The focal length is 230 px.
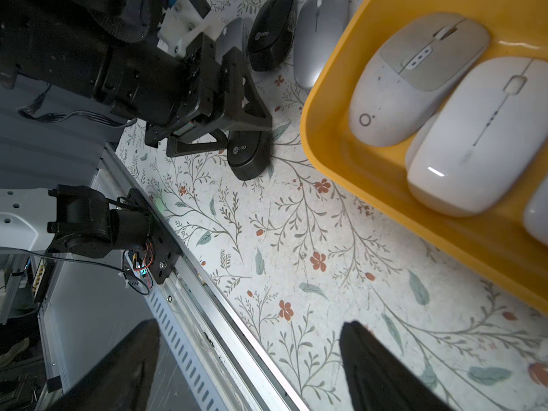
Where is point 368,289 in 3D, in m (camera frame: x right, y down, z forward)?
(0.085, 0.072, 0.222)

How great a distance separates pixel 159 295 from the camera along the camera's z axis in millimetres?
366

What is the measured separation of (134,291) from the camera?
1.331 feet

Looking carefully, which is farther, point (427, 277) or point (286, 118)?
point (286, 118)

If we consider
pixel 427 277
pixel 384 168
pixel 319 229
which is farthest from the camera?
pixel 319 229

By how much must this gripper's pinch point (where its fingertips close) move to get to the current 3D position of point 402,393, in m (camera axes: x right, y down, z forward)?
(0.042, -0.003, -0.031)

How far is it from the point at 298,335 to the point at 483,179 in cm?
20.1

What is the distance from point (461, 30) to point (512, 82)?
54 mm

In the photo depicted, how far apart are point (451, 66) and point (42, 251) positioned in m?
0.464

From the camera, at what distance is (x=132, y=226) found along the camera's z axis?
1.178 ft

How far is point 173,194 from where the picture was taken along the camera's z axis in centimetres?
38.5

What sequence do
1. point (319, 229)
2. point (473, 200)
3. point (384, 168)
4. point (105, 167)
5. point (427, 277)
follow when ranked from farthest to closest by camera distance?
point (105, 167) > point (319, 229) > point (384, 168) > point (427, 277) > point (473, 200)

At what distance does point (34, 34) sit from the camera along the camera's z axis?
0.118 metres

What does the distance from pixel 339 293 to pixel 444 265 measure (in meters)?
0.087

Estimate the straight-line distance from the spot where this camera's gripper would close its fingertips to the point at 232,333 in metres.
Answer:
0.223

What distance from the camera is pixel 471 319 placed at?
0.614ft

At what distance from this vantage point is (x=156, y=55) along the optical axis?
0.171 metres

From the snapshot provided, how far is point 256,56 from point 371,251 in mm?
256

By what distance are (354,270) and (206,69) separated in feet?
0.700

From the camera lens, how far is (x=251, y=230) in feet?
0.966

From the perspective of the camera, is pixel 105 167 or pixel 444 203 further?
pixel 105 167

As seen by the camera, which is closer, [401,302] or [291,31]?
[401,302]

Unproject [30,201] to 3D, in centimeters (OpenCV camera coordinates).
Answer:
(-30.4, -0.4, 25.8)

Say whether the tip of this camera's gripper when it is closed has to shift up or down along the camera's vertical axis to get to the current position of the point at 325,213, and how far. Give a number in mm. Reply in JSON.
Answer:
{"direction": "up", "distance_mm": 41}

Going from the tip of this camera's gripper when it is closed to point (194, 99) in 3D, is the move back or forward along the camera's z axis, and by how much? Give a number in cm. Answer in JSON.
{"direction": "forward", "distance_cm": 7.9}

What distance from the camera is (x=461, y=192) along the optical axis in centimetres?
17.4

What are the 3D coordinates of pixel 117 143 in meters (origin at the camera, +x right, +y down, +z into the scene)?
(-0.399, -0.148, 0.547)
